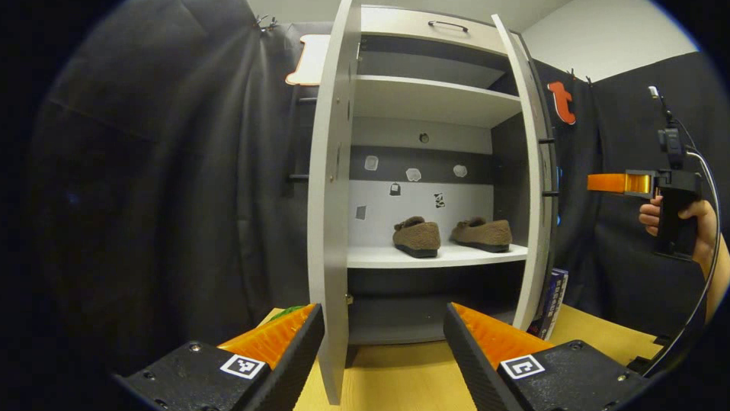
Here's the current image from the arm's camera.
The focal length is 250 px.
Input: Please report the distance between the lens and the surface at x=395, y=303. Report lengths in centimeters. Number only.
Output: 67.0
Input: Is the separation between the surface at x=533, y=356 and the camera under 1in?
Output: no
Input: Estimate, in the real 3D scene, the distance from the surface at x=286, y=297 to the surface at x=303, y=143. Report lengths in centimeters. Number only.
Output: 62.7
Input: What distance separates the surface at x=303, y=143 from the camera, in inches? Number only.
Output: 30.0
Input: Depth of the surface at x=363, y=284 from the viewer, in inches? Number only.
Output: 29.6
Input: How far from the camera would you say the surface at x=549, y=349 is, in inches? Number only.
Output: 2.3
